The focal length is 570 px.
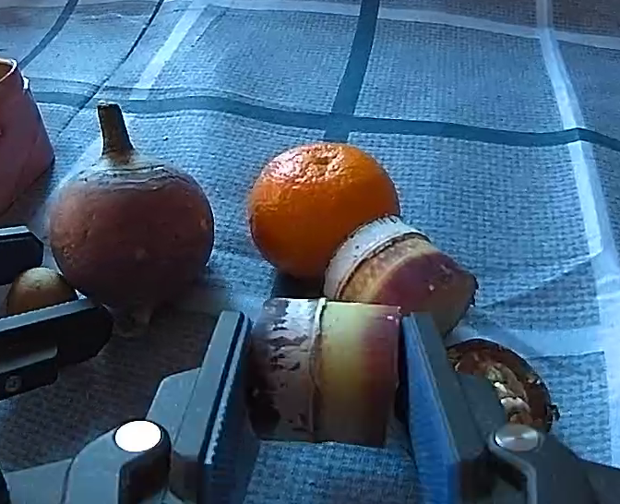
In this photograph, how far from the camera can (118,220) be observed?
6.01 inches

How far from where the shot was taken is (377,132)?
0.235m

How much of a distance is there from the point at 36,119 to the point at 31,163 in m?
0.019

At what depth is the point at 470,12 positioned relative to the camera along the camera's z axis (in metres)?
0.296

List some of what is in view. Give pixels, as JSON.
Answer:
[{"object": "dark shrivelled fruit", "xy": [504, 377]}]

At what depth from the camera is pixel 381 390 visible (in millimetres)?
111

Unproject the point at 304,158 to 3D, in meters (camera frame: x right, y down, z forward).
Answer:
(-0.002, -0.029, 0.174)

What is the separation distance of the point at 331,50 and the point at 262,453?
0.214 m

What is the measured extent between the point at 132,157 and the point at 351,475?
0.111 metres

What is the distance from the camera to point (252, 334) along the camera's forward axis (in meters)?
0.118

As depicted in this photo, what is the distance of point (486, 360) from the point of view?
142 mm

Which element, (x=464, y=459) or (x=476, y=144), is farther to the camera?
(x=476, y=144)

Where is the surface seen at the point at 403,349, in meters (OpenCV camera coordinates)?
(0.019, 0.020, 0.115)

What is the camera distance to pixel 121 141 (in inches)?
6.54

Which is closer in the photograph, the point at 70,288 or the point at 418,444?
the point at 418,444

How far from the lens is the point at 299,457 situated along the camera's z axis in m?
0.143

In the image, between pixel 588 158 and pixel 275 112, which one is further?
pixel 275 112

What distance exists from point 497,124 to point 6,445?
223 mm
